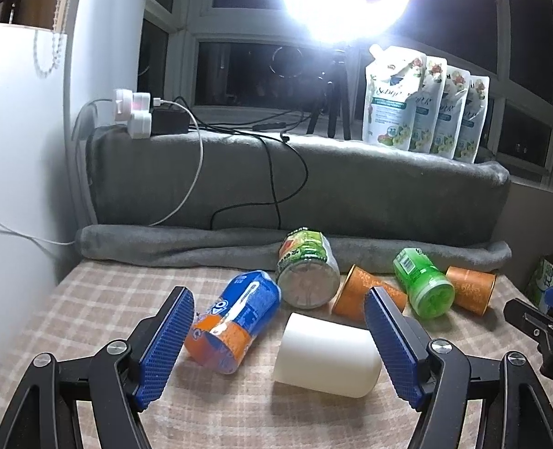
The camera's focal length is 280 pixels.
In camera coordinates, the white cup at <326, 355> has a depth of 225 mm.
Seen from the camera, the checked cloth at <239, 429> lies at a depth of 204 mm.
The actual distance between the checked cloth at <239, 429> and the white cup at <326, 355> is close to 107 mm.
Comparing how far the point at <97, 394> and the green-labelled jar at <308, 271> are from the camera, the farther is the green-labelled jar at <308, 271>.
The straight-line distance between the green-labelled jar at <308, 271> and the point at <200, 305> is 149 mm.
The distance separating the point at <303, 138> and the point at <97, 394> is roughly 422 mm.
